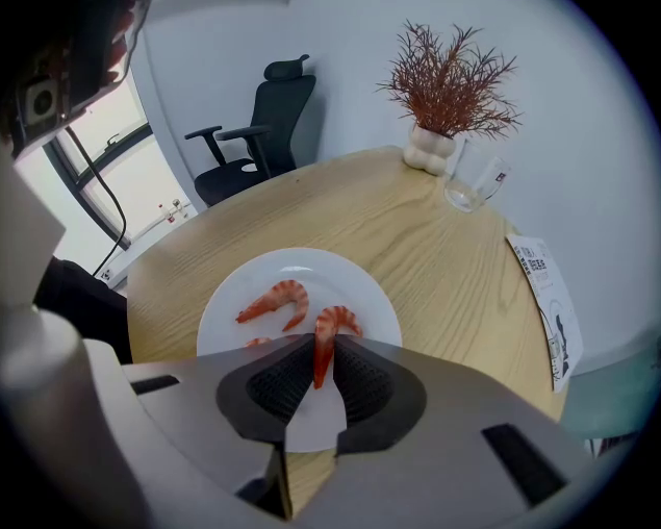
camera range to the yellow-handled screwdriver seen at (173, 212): Not found.
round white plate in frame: Yes.
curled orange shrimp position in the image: (335, 316)
